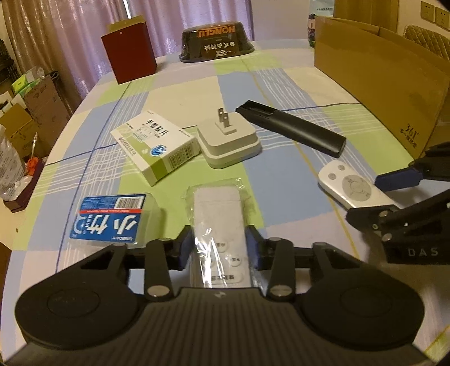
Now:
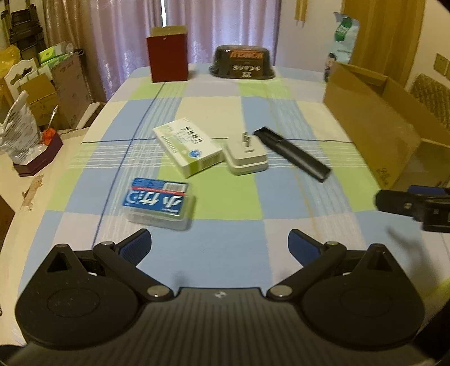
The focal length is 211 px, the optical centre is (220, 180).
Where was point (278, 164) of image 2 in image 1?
[274, 144]
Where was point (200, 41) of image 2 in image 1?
[173, 37]
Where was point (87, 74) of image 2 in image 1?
[65, 95]
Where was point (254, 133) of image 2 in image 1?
[235, 110]
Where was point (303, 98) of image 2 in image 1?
[290, 65]
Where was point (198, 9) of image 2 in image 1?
[164, 6]
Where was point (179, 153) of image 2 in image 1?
[138, 155]
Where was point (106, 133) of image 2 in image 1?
[68, 149]
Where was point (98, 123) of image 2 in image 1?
[61, 141]
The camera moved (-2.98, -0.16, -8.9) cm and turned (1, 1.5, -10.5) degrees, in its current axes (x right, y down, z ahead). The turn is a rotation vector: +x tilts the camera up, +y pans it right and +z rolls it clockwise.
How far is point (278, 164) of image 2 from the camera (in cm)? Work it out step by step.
Same point in image 1: (274, 144)
Lens distortion: small
Corrected for the turn = (274, 144) rotated by (-1, -1.5, 10.5) degrees = (273, 158)
Parallax in y = 158 − 164 = -6 px, too small to triangulate
Depth by eye ≈ 33.3 cm
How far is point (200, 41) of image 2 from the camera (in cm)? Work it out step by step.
Same point in image 1: (173, 37)
Lens distortion: too large to triangulate
Depth by eye ≈ 129.0 cm
